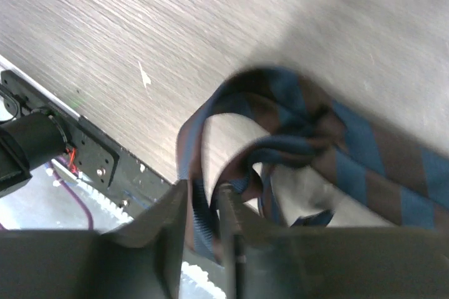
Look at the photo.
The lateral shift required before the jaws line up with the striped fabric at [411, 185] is 142 millimeters right.
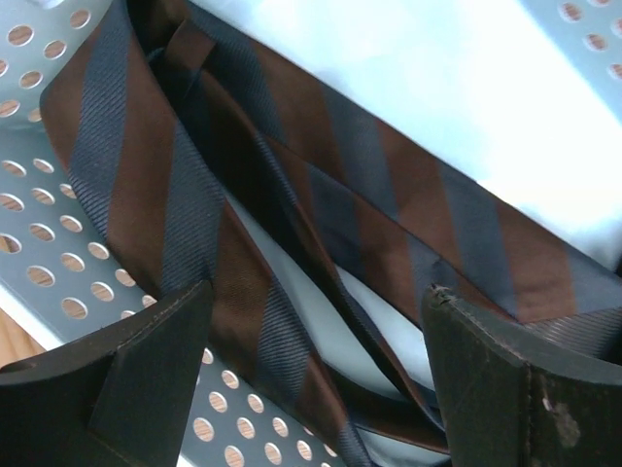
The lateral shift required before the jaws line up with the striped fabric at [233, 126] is 32 millimeters left.
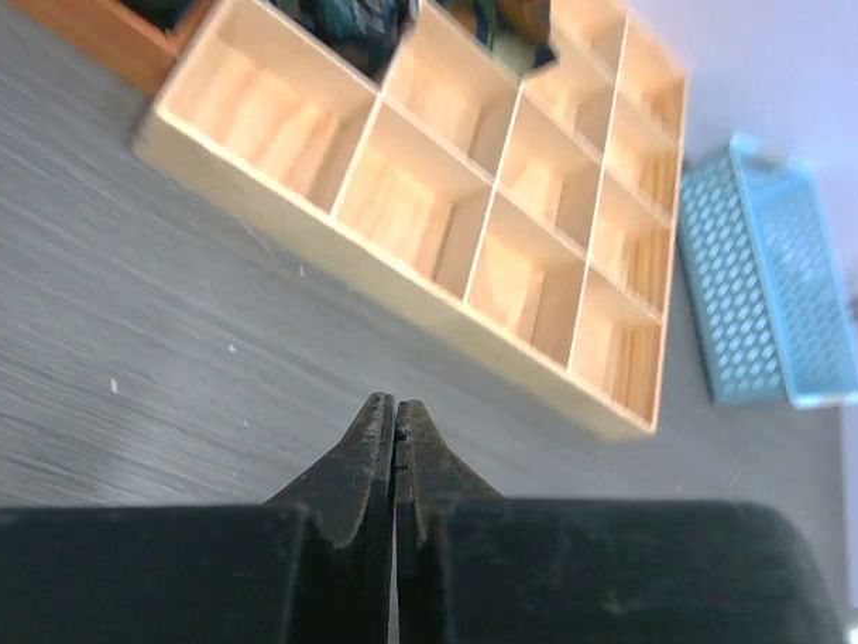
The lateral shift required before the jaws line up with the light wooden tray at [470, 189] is 56 millimeters right.
